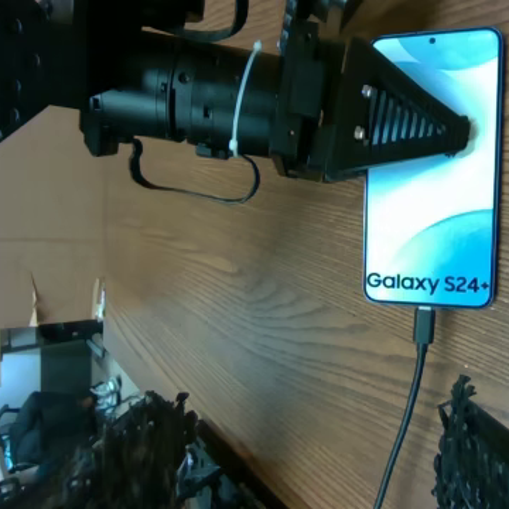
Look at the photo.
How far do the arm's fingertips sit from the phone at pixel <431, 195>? 0.207 m.
